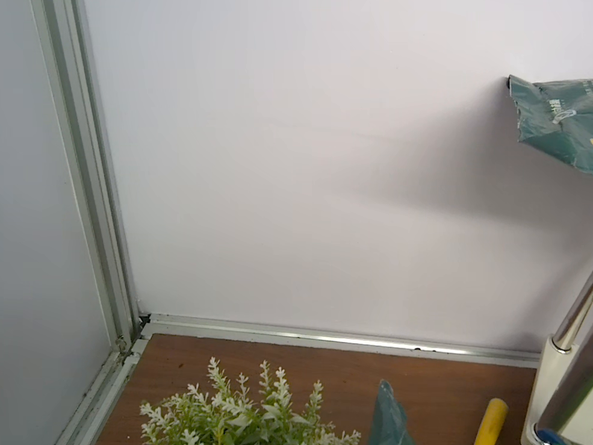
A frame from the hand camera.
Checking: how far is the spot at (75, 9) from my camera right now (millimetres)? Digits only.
418

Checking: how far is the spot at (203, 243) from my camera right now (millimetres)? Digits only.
549

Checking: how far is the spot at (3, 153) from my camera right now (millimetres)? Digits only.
393

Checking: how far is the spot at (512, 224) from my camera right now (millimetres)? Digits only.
464

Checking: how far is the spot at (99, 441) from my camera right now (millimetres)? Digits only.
474

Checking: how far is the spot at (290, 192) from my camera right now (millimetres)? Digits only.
493

